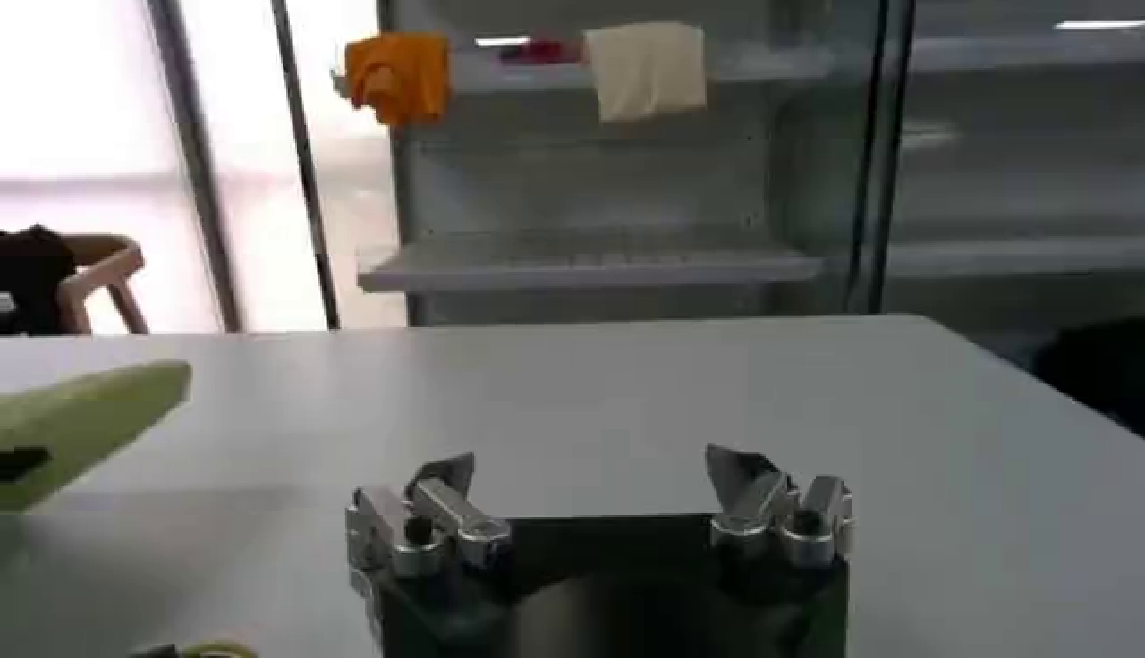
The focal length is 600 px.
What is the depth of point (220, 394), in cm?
48.1
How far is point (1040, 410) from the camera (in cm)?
39.9
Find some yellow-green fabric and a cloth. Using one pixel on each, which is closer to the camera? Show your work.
Yellow-green fabric: at (81, 417), depth: about 27.3 cm
Cloth: at (646, 56), depth: about 101.6 cm
Depths: 27.3 < 101.6
Answer: yellow-green fabric
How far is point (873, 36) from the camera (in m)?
0.904
